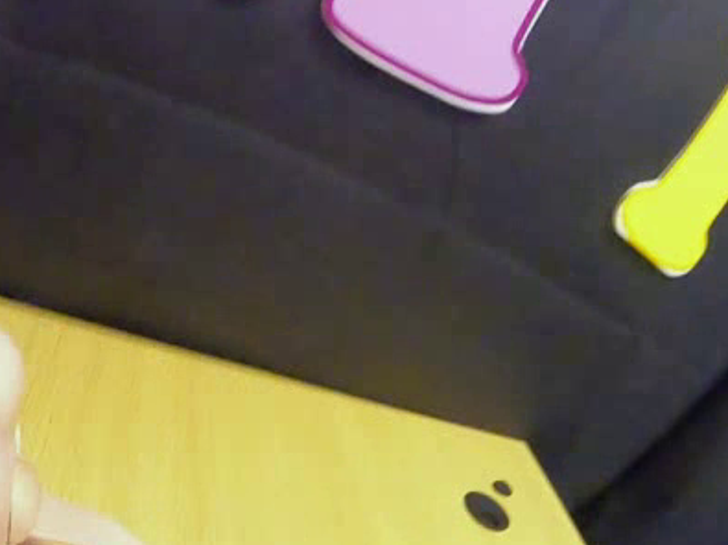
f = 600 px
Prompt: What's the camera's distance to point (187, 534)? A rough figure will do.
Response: 34 cm

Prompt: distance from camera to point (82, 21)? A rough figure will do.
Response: 29 cm

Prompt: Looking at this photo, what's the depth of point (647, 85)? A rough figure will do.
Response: 43 cm

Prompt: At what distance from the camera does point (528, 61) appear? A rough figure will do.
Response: 38 cm

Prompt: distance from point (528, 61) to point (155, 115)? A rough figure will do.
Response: 25 cm

